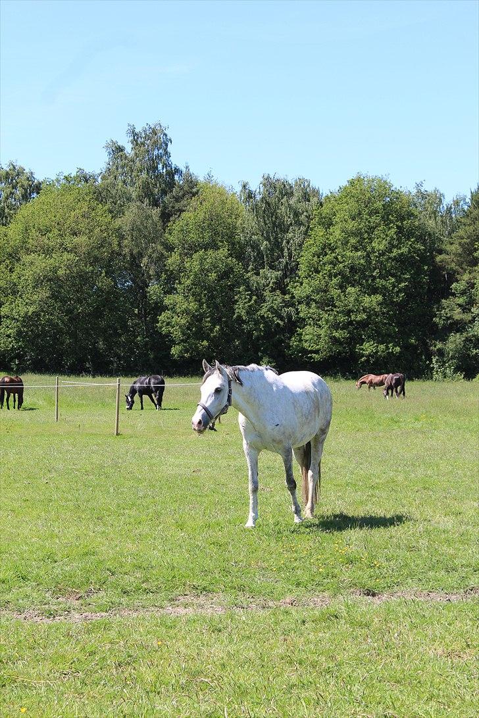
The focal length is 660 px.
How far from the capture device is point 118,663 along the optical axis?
4.82m

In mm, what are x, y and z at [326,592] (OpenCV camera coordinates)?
(854, 2303, 6562)

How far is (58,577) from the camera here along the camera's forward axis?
6.89m

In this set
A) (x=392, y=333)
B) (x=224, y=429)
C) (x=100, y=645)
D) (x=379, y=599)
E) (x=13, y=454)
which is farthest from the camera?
(x=392, y=333)

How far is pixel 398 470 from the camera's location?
13750 millimetres

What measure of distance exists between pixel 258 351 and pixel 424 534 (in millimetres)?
47898

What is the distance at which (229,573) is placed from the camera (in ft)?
23.0

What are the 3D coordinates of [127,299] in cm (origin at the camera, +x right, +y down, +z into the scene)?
(-979, -520, 5803)

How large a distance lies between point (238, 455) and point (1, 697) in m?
11.6

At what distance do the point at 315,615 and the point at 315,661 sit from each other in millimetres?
1024

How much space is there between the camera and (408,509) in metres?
10.1

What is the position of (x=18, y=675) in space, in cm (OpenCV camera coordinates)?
(-154, 220, 462)

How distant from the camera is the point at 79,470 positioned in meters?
13.5

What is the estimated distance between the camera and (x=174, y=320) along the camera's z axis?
178 ft

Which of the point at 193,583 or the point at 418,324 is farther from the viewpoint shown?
the point at 418,324

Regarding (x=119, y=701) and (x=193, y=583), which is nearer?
(x=119, y=701)

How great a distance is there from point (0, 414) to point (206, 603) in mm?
21808

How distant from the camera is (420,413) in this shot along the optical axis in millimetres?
24594

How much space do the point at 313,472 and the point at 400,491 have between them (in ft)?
8.63

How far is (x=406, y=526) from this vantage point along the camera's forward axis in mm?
8938

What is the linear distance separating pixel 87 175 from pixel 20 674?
65.1 m

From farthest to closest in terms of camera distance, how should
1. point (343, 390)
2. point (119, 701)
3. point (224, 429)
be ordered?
point (343, 390) > point (224, 429) > point (119, 701)
